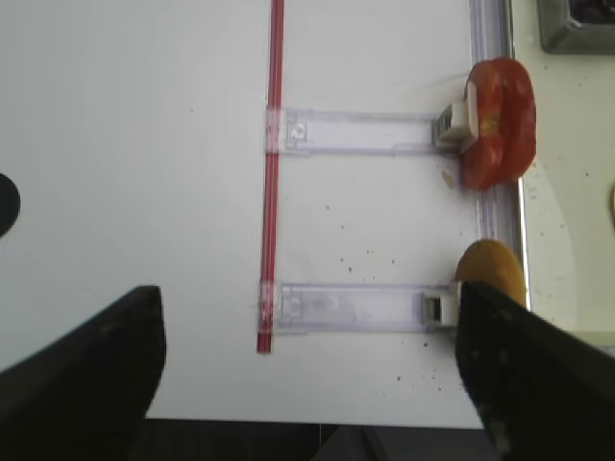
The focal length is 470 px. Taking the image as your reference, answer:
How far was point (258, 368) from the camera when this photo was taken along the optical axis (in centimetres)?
34.3

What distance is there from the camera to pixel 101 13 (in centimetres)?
39.1

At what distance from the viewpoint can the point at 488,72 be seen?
1.053 feet

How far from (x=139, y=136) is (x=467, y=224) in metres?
0.264

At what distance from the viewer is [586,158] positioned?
1.212 feet

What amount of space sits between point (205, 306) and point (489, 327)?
10.95 inches

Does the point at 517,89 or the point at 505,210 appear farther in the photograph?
the point at 505,210

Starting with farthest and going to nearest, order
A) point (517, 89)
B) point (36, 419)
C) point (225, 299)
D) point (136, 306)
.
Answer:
point (225, 299)
point (517, 89)
point (136, 306)
point (36, 419)

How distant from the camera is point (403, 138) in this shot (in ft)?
1.225

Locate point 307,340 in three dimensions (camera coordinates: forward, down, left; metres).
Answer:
(0.347, 0.097, 0.000)

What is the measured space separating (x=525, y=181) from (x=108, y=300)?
12.93 inches

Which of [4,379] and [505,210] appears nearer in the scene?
[4,379]

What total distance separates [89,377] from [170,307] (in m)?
0.277

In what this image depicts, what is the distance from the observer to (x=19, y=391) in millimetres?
71

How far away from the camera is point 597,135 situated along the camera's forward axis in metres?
0.373

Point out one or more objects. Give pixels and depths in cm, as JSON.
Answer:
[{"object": "tomato slices", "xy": [501, 120], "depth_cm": 31.8}]

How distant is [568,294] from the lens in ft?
1.152

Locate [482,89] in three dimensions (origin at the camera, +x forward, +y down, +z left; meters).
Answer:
(0.324, -0.081, -0.119)
